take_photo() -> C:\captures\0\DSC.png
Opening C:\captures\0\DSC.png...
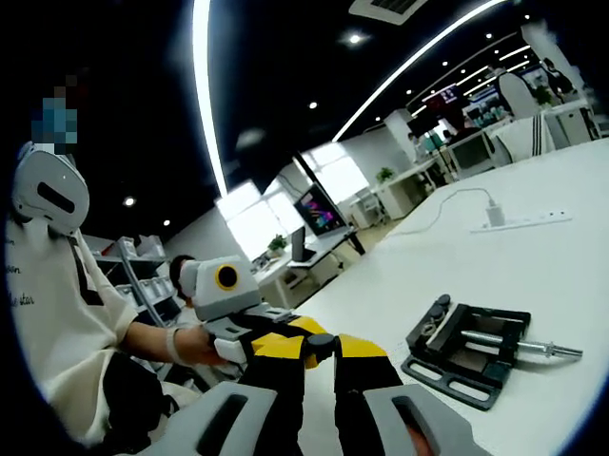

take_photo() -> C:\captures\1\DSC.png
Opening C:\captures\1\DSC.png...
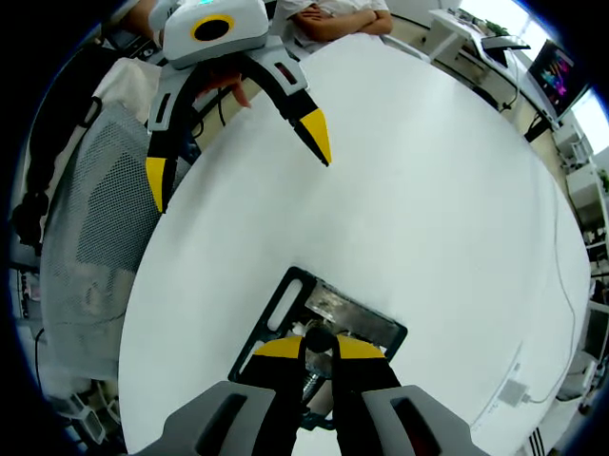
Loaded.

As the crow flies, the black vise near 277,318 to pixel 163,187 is 0.16 meters.
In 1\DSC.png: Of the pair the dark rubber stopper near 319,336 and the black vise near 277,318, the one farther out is the black vise.
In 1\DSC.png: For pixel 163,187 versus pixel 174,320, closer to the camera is pixel 163,187.
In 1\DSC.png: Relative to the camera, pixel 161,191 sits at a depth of 0.12 meters.
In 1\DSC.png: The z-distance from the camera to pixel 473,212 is 0.20 meters.
